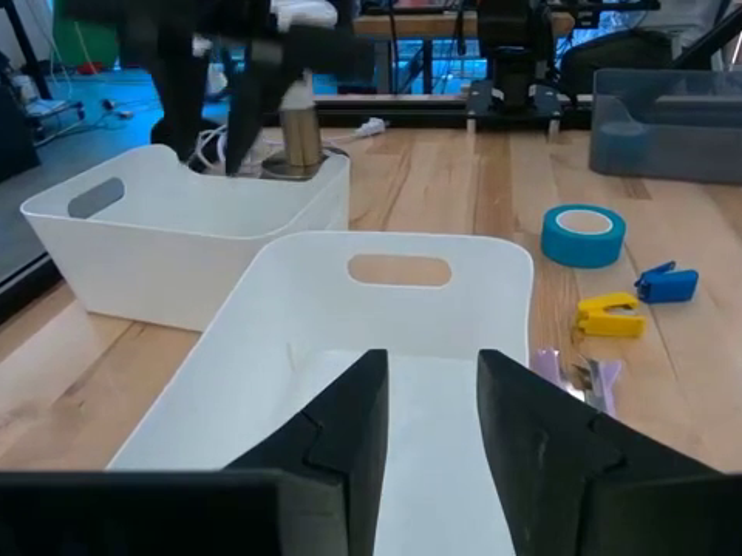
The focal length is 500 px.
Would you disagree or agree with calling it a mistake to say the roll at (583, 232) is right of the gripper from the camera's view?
disagree
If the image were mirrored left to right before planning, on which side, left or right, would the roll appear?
left
